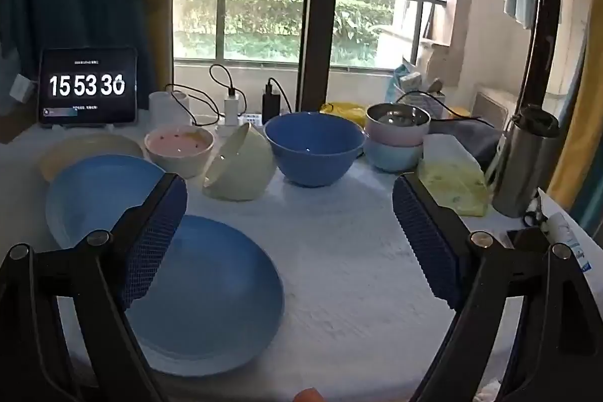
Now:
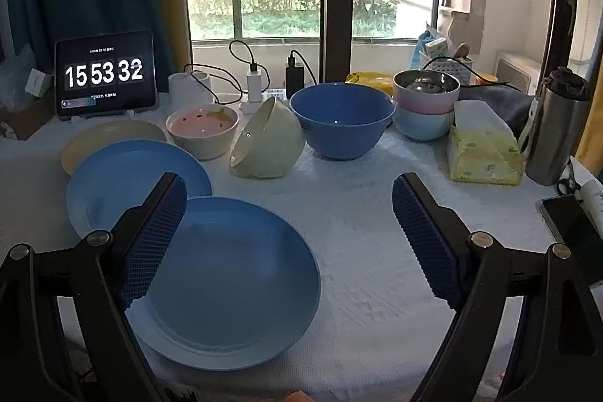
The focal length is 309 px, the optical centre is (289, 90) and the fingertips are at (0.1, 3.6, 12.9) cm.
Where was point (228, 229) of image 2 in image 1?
[198, 246]
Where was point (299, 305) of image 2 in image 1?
[263, 321]
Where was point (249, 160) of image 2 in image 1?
[222, 182]
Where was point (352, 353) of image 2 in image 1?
[312, 368]
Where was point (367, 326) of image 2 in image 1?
[327, 343]
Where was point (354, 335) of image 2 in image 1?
[313, 351]
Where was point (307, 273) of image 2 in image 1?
[272, 292]
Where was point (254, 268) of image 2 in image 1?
[223, 285]
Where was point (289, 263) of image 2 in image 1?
[256, 281]
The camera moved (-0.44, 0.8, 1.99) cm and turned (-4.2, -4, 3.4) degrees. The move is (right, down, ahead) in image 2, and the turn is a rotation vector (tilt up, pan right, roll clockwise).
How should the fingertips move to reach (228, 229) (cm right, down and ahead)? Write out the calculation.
In image 1: (198, 246)
Lens distortion: too large to triangulate
Depth by eye: about 31.3 cm
Right of the camera: about -6.8 cm
Down from the camera: about 15.4 cm
Offset = (right, down, depth) - fingertips = (-6.8, 15.4, 31.3) - (0.1, 3.6, 12.9) = (-6.9, 11.8, 18.4) cm
Between the fingers? no
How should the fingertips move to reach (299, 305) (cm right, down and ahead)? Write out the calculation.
In image 1: (263, 321)
Lens distortion: too large to triangulate
Depth by eye: about 23.1 cm
Right of the camera: about 0.9 cm
Down from the camera: about 19.4 cm
Offset = (right, down, depth) - fingertips = (0.9, 19.4, 23.1) - (0.1, 3.6, 12.9) = (0.8, 15.8, 10.2) cm
Between the fingers? no
